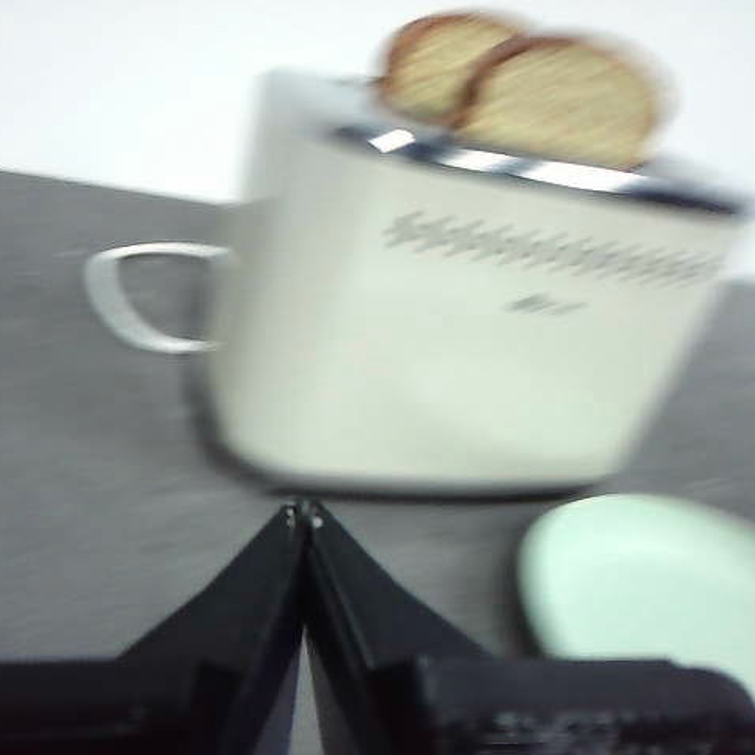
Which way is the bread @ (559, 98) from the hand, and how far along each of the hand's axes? 10.9 centimeters to the right, 7.7 centimeters up, 21.2 centimeters forward
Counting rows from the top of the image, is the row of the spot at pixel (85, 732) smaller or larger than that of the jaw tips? larger
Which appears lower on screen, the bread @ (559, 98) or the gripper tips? the gripper tips
